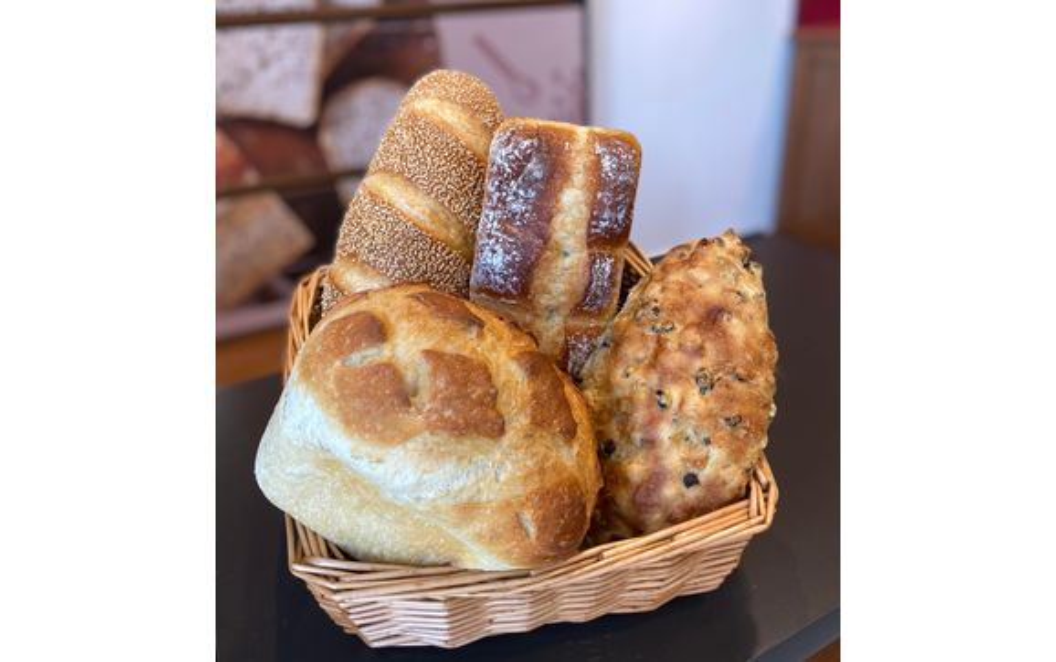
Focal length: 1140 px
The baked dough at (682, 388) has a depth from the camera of 80.3 cm.
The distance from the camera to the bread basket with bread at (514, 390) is 75.1 cm.
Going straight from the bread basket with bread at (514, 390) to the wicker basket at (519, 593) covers 13.2 cm.
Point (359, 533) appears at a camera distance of 75.4 cm.
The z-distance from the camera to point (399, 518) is 73.7 cm.
